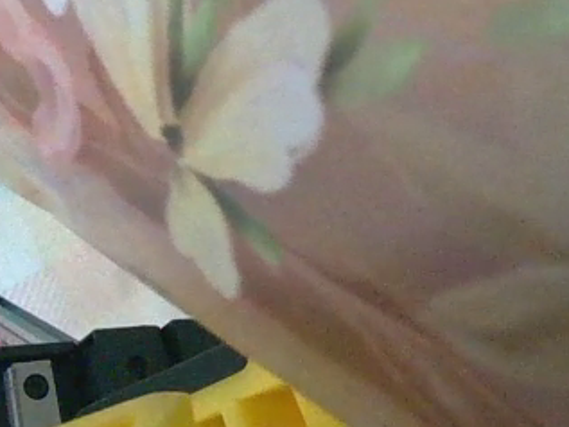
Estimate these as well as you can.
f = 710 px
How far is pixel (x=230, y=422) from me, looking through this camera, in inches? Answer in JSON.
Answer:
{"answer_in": 4.9}
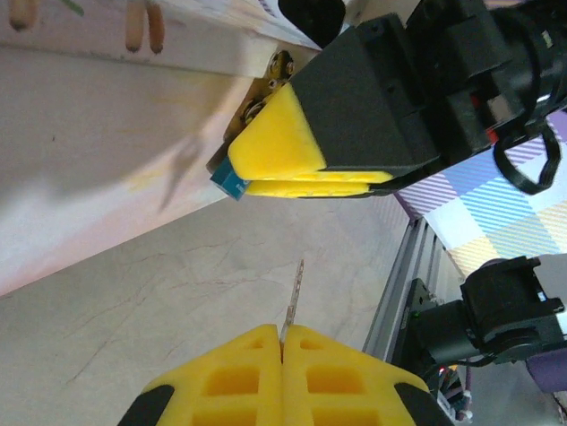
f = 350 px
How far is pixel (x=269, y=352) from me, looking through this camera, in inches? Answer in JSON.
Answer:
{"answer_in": 2.9}
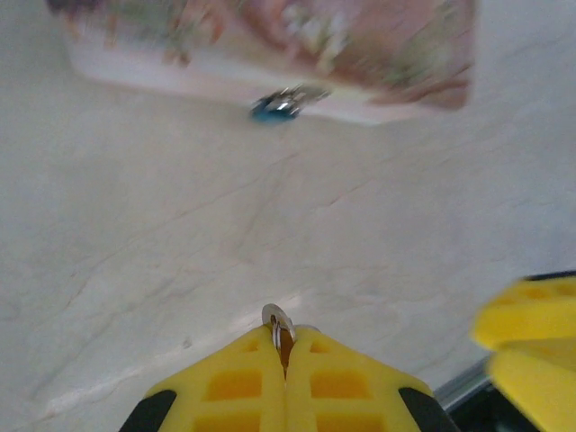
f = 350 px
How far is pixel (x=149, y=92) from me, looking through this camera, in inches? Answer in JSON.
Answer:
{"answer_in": 8.8}
